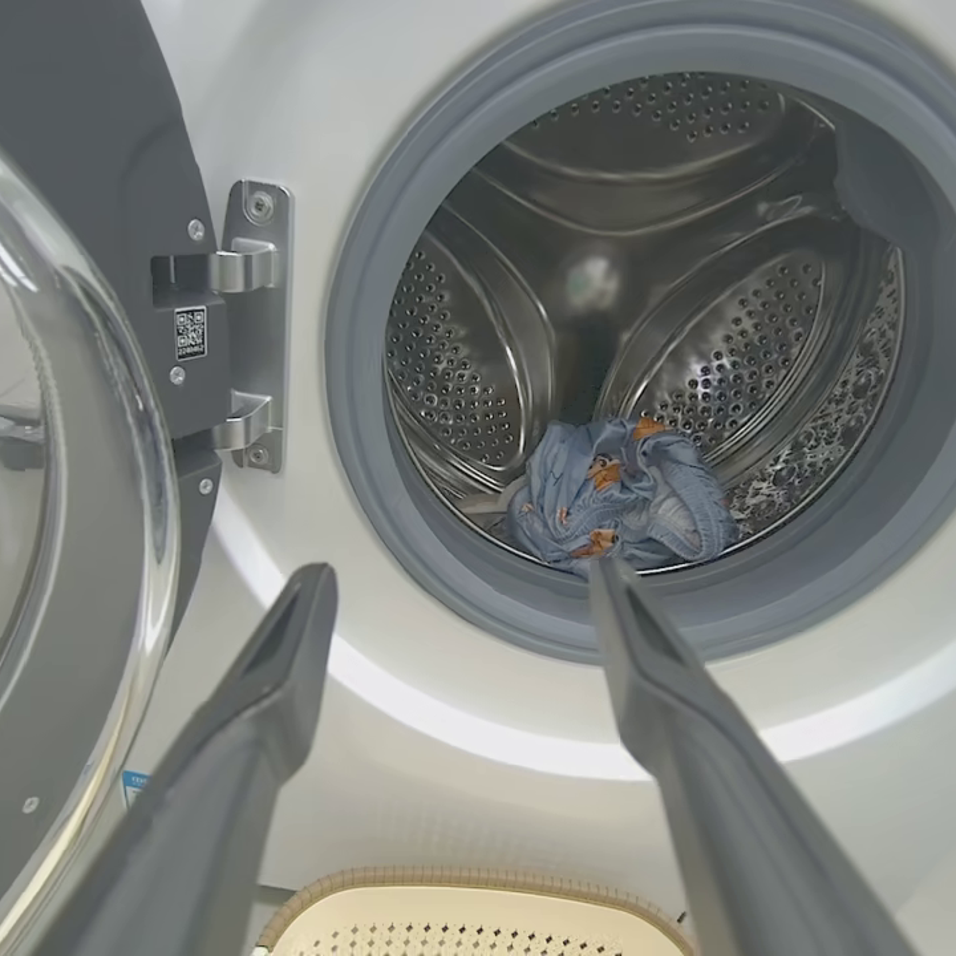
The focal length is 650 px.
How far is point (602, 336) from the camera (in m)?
0.53
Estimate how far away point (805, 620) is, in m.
0.32
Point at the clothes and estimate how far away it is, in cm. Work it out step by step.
Position in the image: (618, 490)
Edge pixels: (504, 508), (719, 481)
Size in the image = √((719 - 504)² + (508 - 481)²) = 217 px
True size ≈ 13.0 cm
Depth = focal length × true size / size in the image = 650 × 13.0 / 217 = 38.9 cm
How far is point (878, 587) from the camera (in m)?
0.31
